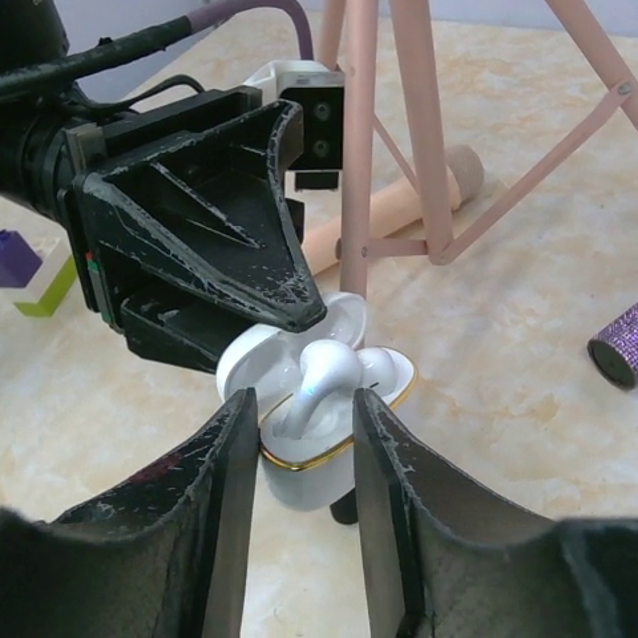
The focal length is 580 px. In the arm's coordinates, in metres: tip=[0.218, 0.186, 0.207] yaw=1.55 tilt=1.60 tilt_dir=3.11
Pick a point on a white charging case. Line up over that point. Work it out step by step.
White charging case: pixel (306, 464)
Going straight down, the gripper lands at: (305, 402)
Error right in the image ~ -0.002 m
Error up in the image ~ -0.013 m
Image right, in the arm's axes = (cos(yaw), sin(yaw)) = (cos(1.55), sin(1.55)) = (0.021, 1.000)
Image up, in the arm's axes = (-sin(yaw), cos(yaw)) = (-1.000, 0.021)
Move = error right * image right + error up * image up = -0.002 * (0.021, 1.000) + (-0.013) * (-1.000, 0.021) = (0.013, -0.002) m
New position = tip + move = (0.218, 0.186) + (0.013, -0.002) = (0.231, 0.184) m
Distance to move = sqrt(0.013**2 + (-0.002)**2) = 0.013 m
Lined up before the move (within 0.02 m)? 0.013 < 0.02, so yes
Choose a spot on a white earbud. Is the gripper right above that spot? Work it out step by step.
White earbud: pixel (330, 362)
Going straight down, the gripper lands at: (305, 402)
Error right in the image ~ 0.008 m
Error up in the image ~ 0.008 m
Image right, in the arm's axes = (cos(yaw), sin(yaw)) = (cos(1.55), sin(1.55)) = (0.021, 1.000)
Image up, in the arm's axes = (-sin(yaw), cos(yaw)) = (-1.000, 0.021)
Move = error right * image right + error up * image up = 0.008 * (0.021, 1.000) + 0.008 * (-1.000, 0.021) = (-0.008, 0.008) m
New position = tip + move = (0.218, 0.186) + (-0.008, 0.008) = (0.210, 0.194) m
Distance to move = sqrt((-0.008)**2 + 0.008**2) = 0.011 m
Lined up (within 0.02 m)? 0.011 < 0.02, so yes
